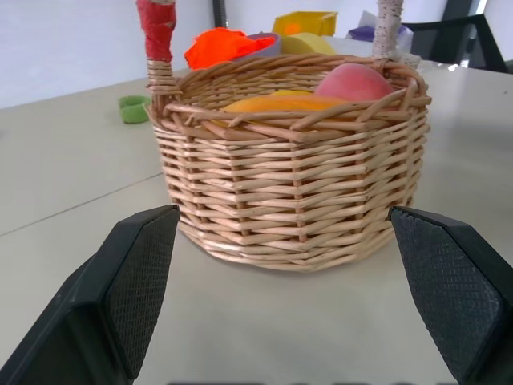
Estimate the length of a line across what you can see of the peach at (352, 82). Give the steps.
Actual size ≈ 4.7 cm
Opposite edges: (321, 82), (387, 82)
Size in pixels = 387 − 321 = 66 px
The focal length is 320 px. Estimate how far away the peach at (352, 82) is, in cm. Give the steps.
Depth = focal length × actual size ÷ size in pixels = 320 × 4.7 ÷ 66 = 22.8 cm
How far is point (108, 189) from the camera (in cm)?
31.7
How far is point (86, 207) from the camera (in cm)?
29.5
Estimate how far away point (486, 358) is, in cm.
6.2
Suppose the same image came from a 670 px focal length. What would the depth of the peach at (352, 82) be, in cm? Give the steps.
Depth = focal length × actual size ÷ size in pixels = 670 × 4.7 ÷ 66 = 47.7 cm
